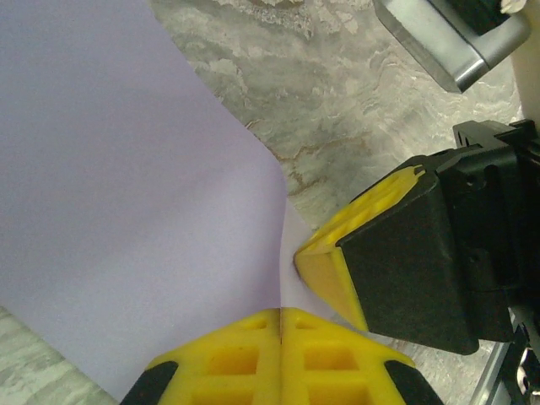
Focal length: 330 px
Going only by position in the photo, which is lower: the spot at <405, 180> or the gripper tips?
the gripper tips
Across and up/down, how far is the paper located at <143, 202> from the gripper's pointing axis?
left: 4.8 cm and up: 2.2 cm
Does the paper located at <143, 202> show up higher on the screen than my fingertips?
yes
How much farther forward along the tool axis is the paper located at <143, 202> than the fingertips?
3.6 cm
